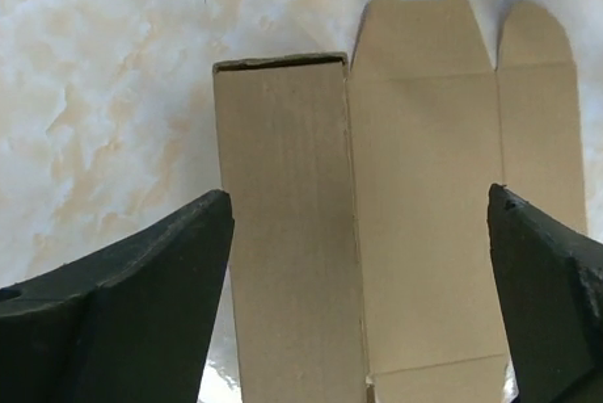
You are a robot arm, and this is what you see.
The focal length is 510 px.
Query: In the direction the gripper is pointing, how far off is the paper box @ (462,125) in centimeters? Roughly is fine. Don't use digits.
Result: twelve centimetres
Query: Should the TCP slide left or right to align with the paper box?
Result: right
